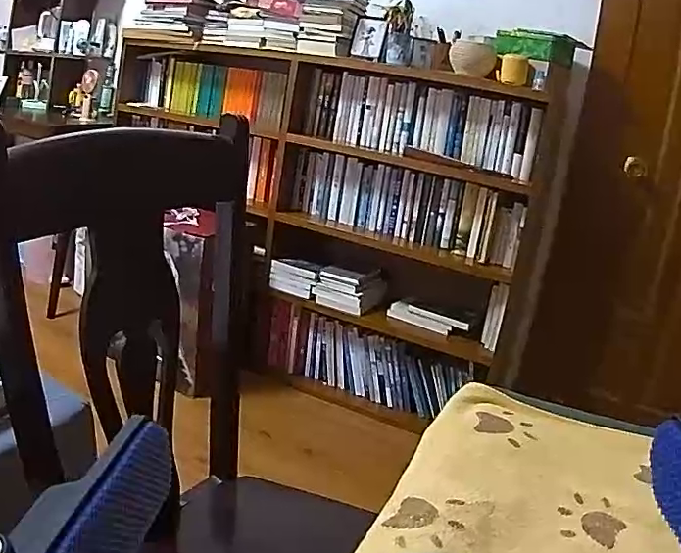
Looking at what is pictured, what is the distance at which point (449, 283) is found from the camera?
1.89m

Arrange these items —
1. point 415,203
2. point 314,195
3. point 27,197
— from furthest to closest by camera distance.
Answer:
1. point 314,195
2. point 415,203
3. point 27,197

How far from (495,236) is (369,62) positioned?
632mm

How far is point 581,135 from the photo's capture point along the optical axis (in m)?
1.68

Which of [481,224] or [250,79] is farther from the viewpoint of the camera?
[250,79]

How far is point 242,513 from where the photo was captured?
32.62 inches

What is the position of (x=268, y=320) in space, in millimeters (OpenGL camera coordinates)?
(-249, -151, -2088)

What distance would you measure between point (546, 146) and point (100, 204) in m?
1.32

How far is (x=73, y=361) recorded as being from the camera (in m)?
1.97

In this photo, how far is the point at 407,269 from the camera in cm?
196.1

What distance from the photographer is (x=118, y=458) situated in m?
0.10

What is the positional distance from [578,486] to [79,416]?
109.3 cm

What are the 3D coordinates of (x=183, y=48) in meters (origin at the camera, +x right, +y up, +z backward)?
(-0.586, 0.817, -2.041)

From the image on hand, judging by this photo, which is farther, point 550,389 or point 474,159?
point 550,389

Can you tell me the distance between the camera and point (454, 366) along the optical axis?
1848 mm

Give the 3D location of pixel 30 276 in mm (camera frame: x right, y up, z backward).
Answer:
(-1433, -9, -2528)

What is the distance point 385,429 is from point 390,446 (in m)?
0.09

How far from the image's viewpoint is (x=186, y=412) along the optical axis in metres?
1.80

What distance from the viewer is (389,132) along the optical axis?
178.1cm

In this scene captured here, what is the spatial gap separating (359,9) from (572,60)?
66.3 cm

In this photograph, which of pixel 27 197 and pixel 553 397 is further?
pixel 553 397

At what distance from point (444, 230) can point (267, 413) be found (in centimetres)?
79.7

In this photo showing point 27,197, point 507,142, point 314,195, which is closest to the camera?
point 27,197
